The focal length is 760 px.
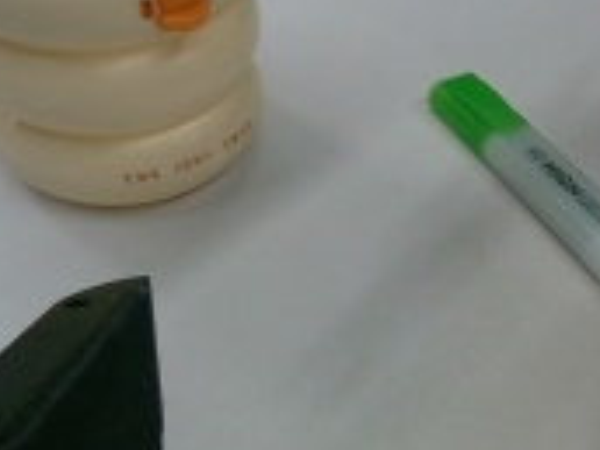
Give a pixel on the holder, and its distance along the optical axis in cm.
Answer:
(78, 12), 22.0 cm

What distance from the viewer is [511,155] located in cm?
28.5

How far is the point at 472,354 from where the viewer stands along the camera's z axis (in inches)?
9.35

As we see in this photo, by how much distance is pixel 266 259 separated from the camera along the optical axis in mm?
266

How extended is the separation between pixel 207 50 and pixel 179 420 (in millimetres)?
116

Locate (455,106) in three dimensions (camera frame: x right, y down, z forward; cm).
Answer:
(6.4, -4.8, 30.8)

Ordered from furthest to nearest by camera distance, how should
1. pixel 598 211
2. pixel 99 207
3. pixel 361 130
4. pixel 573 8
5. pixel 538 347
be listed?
1. pixel 573 8
2. pixel 361 130
3. pixel 99 207
4. pixel 598 211
5. pixel 538 347

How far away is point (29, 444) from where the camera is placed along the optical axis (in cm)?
6.8

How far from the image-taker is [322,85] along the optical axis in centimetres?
33.8

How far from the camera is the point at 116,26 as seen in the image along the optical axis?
0.736ft

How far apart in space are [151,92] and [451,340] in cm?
12.3

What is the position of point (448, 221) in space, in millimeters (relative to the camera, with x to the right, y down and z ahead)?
(56, -1, 278)

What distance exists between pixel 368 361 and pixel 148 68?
0.113 meters

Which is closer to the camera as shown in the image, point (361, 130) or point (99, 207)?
point (99, 207)

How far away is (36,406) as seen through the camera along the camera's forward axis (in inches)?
2.79

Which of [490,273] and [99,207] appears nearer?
[490,273]

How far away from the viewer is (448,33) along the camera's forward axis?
0.366 meters

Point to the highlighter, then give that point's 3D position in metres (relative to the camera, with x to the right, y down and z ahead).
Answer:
[545,179], at (0.091, -0.017, 0.274)

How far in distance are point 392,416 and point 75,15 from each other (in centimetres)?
14.6
